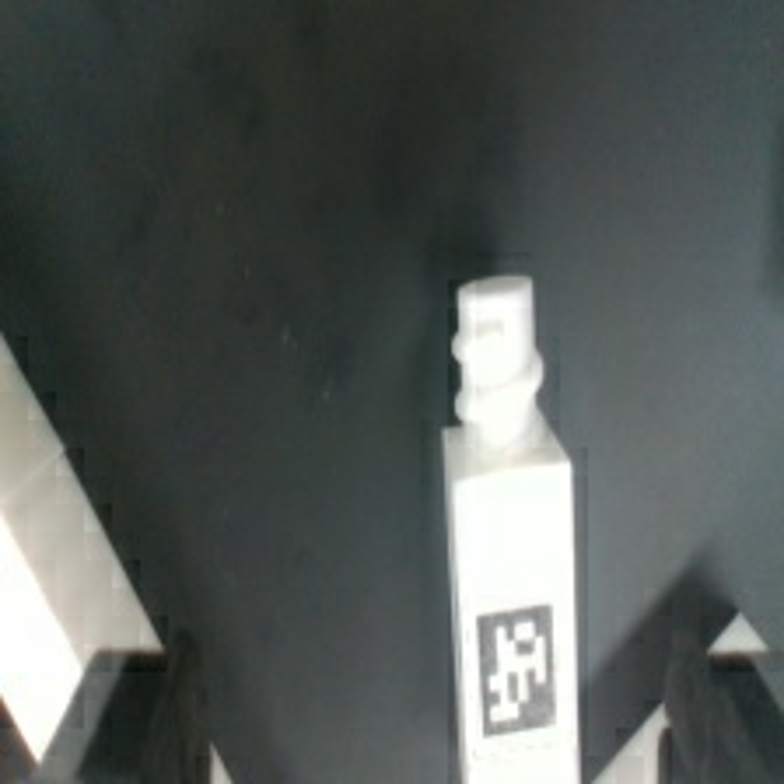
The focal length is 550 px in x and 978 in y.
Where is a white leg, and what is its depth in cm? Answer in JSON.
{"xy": [512, 561], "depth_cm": 14.4}
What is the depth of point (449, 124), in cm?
15.8
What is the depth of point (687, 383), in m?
0.168
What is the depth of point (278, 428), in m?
0.169
